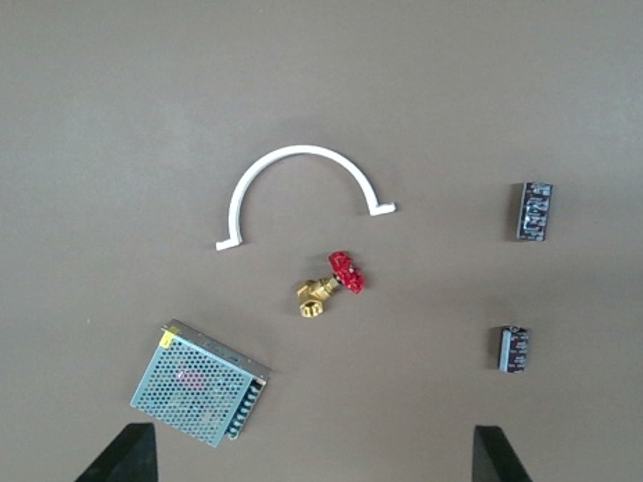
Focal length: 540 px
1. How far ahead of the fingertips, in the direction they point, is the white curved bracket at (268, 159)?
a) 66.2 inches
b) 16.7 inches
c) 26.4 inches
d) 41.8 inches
b
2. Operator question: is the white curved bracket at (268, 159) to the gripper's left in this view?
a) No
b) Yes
b
